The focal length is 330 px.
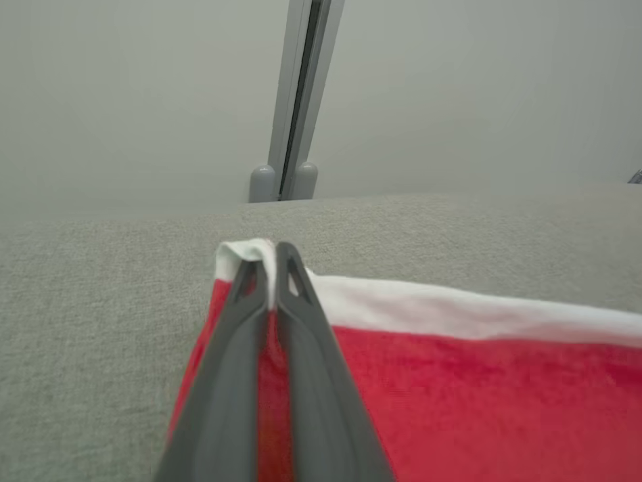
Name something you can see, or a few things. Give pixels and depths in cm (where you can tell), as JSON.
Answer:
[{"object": "grey upright post", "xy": [295, 98], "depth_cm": 45.5}, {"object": "garment", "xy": [491, 403]}]

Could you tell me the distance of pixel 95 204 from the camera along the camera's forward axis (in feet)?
1.393

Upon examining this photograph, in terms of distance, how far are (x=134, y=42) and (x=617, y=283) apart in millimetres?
469

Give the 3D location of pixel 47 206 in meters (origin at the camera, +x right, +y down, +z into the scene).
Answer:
(-0.368, -0.046, 0.396)

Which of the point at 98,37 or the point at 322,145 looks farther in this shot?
the point at 322,145

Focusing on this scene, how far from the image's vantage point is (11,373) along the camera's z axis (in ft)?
0.334

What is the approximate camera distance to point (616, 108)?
2.387 ft

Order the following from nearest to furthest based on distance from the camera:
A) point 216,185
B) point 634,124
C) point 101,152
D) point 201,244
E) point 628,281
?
point 201,244, point 628,281, point 101,152, point 216,185, point 634,124

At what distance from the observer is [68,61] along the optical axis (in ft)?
1.023

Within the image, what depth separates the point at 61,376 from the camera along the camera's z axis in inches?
4.16

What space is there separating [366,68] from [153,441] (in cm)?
49.3

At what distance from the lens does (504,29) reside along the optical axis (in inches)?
19.96

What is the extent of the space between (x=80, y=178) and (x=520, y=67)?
0.695m

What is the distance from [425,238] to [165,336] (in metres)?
0.165

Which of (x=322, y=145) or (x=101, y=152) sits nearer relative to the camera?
(x=101, y=152)

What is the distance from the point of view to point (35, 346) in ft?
0.364

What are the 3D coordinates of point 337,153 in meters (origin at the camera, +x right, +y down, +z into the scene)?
(0.027, -0.144, 0.547)

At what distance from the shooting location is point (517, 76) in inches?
22.63
